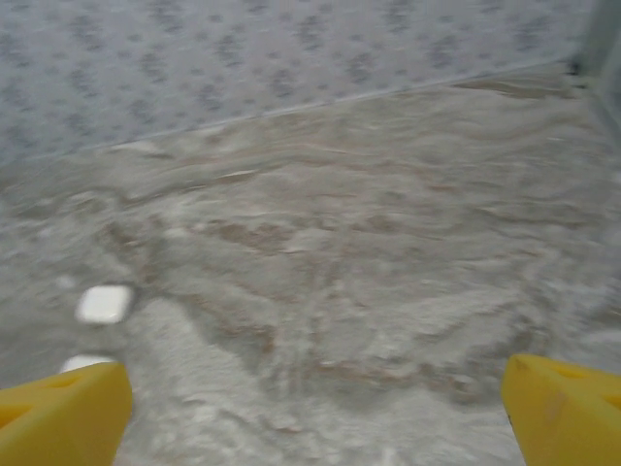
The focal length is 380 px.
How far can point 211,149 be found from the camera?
1.853ft

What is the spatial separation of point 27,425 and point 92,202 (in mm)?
570

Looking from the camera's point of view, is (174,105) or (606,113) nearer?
(606,113)

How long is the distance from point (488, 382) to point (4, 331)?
21.45 inches

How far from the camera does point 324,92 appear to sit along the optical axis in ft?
1.80

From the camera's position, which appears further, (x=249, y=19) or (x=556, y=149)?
(x=249, y=19)

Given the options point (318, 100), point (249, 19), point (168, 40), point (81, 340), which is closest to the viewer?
point (81, 340)

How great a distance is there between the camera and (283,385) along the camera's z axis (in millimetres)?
354

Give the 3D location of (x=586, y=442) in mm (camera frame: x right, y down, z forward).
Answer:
(49, 38, 67)

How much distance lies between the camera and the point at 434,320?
358 mm

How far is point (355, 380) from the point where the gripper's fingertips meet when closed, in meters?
0.27

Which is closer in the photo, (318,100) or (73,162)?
(318,100)

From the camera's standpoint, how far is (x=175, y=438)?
34.9 centimetres

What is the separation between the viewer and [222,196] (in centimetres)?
50.5

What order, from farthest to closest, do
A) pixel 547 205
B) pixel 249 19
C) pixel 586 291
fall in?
pixel 249 19 > pixel 547 205 > pixel 586 291

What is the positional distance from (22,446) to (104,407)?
22mm

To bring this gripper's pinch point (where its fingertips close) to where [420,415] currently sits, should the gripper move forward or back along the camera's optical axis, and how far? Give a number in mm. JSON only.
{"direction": "forward", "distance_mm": 223}

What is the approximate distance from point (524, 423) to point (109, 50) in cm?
61.5

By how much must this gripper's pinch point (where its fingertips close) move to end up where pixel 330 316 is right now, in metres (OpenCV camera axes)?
(0.017, 0.049, 0.289)

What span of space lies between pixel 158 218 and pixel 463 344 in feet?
1.31

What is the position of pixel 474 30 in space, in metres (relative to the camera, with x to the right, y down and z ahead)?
(0.204, -0.254, 0.471)

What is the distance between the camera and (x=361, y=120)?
532 mm

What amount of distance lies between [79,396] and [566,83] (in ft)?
2.00

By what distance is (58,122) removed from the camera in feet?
2.01

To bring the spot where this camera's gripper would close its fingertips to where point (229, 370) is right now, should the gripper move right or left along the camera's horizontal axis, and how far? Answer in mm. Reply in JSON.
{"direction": "left", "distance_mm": 83}

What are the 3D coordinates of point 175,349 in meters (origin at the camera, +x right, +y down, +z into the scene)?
(-0.145, 0.124, 0.398)

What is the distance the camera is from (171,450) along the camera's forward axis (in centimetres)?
34.3
